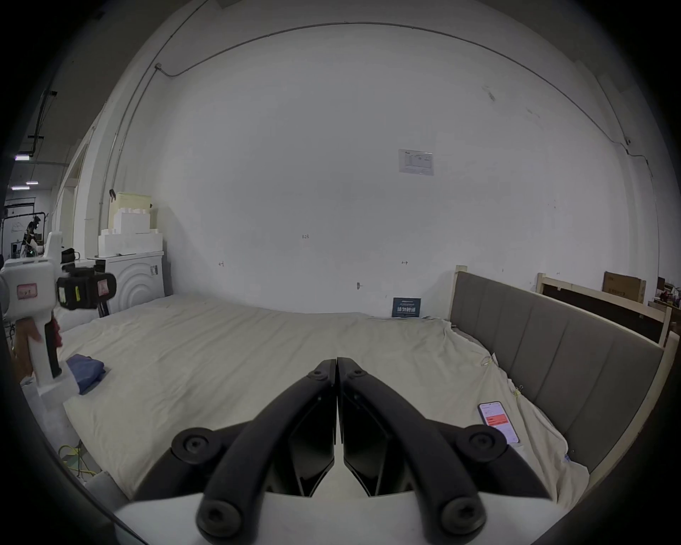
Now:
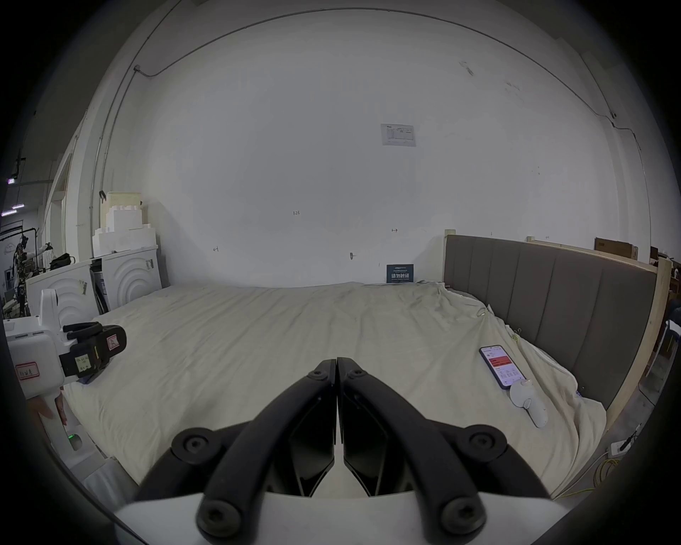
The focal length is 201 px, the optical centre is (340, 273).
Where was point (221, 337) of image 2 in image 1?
[218, 367]
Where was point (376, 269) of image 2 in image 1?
[382, 301]
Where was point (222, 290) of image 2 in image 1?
[224, 307]
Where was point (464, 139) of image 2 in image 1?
[482, 170]
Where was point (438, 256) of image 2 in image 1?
[447, 291]
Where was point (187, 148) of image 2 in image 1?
[201, 156]
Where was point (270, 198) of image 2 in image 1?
[280, 219]
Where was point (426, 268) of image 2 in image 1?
[433, 302]
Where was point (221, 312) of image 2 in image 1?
[221, 335]
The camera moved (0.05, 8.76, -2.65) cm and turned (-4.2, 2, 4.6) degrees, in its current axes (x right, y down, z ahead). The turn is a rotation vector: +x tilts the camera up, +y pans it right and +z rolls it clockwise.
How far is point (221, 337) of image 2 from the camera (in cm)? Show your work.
Same point in image 1: (218, 367)
Lens distortion: too large to triangulate
Estimated depth ≈ 58.5 cm
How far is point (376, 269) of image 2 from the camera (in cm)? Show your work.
Same point in image 1: (382, 301)
Lens distortion: small
With the camera's turn undone = (382, 301) rotated by (4.2, -2, -4.6) degrees = (376, 283)
Shift in y = 283 - 269 = 14 px
Pixels from centre = 283 - 273 = 10 px
Depth = (focal length · move down - pixels from centre · move ahead) / shift = (201 · 8.76 - 10 · (-2.65)) / 14 = (1760.76 - (-26.5)) / 14 = 1787.26 / 14 = 127.7 cm
